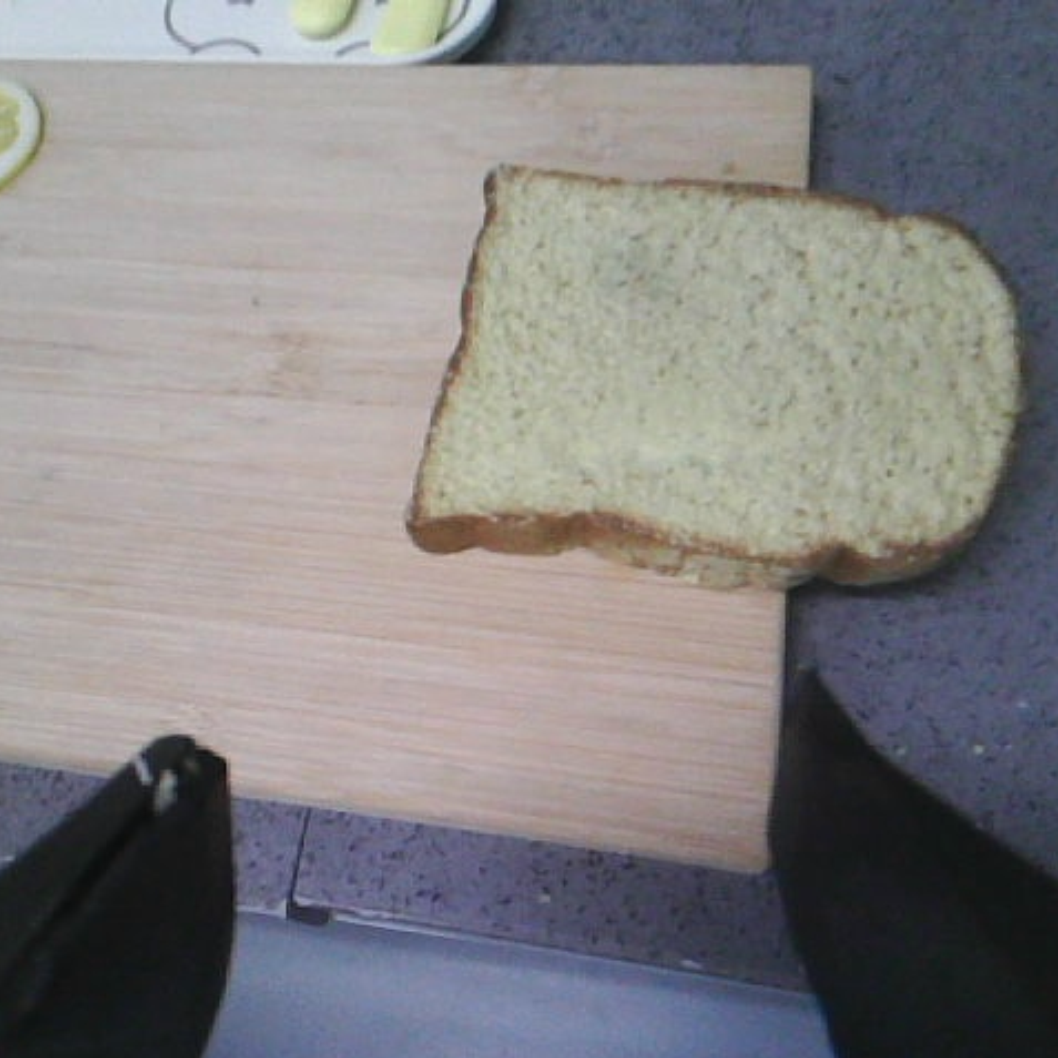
Q1. Looking at the gripper camera image, is the bread narrower than 20 cm?
A1. Yes.

Q2. Taking the bread as the fixed target, in which direction, right or left, must the cutting board at <96, 415> travel within the frame?
A2. Right.

